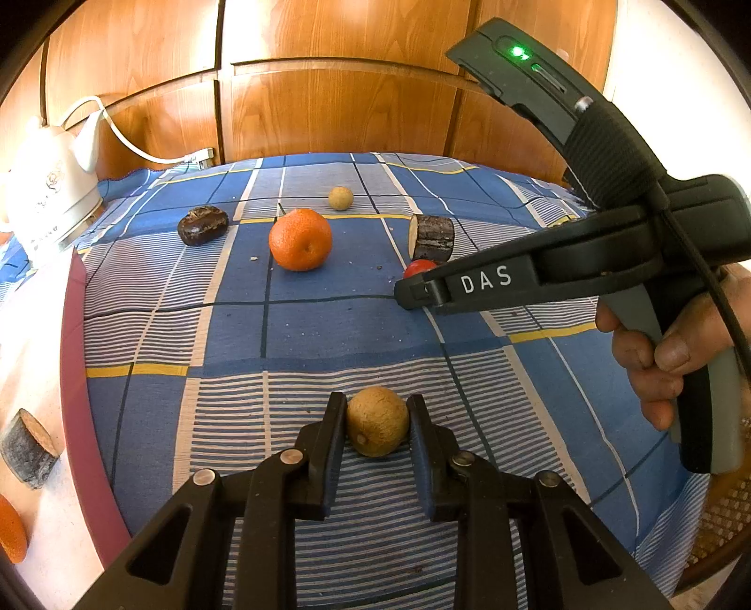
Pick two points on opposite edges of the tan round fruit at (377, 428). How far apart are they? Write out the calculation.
Actual size ≈ 2.8 cm
Opposite edges: (376, 385), (379, 457)
Apparent size = √((379 − 376)² + (457 − 385)²) = 72 px
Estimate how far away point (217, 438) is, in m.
0.102
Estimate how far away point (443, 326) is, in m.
0.163
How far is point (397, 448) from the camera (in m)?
0.111
